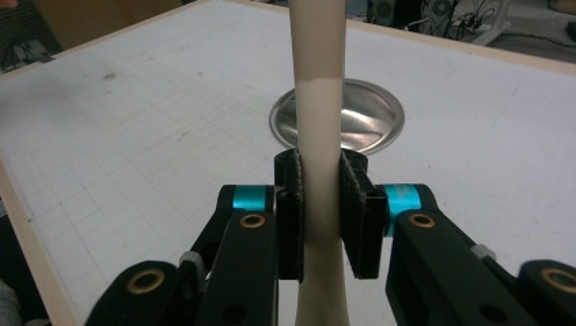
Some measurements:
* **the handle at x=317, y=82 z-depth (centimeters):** 8.1
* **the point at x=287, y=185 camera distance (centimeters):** 8.1
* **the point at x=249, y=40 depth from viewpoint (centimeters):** 51.2
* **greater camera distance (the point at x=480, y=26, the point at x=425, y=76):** point at x=480, y=26
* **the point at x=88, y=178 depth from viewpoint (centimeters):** 30.4
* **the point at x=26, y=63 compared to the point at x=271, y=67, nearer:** point at x=271, y=67
